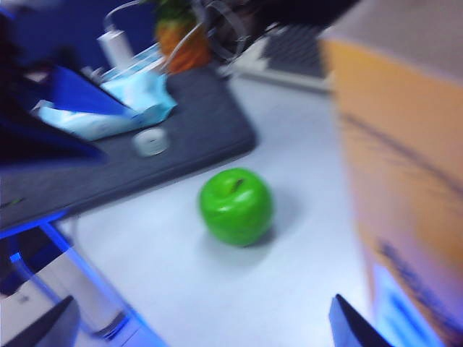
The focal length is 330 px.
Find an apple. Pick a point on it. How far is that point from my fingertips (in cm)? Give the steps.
Where the fingertips would meet: at (204, 300), depth ≈ 9.6 cm
Apple: at (236, 206), depth ≈ 32.3 cm
Forward = object depth − fingertip depth = 32.3 − 9.6 = 22.7 cm
Right of the fingertips ≈ 1.0 cm
Down from the fingertips ≈ -0.4 cm
Total distance = √(forward² + right² + down²) = √(22.7² + 1.0² + (-0.4)²) = 22.7 cm
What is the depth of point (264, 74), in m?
0.599
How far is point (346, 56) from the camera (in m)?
0.081
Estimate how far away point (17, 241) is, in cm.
78.6
